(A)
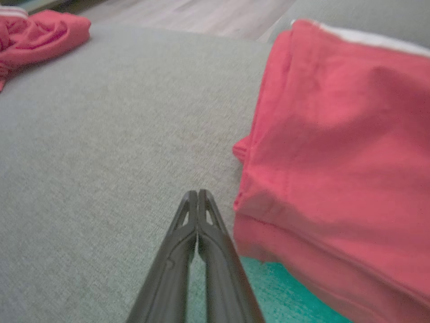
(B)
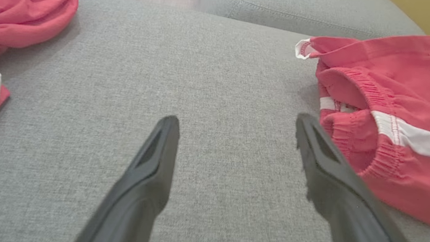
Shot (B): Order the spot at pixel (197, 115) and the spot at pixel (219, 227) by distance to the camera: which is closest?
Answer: the spot at pixel (219, 227)
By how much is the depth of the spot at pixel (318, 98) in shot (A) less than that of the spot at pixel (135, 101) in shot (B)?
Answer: 13.9 centimetres
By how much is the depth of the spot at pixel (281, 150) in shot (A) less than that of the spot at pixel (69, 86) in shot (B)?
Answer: 14.4 centimetres
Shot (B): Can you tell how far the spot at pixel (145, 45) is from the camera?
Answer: 30.8 centimetres
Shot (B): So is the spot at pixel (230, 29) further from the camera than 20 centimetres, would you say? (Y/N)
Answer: Y
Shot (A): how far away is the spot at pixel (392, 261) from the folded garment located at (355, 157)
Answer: 4.3 centimetres
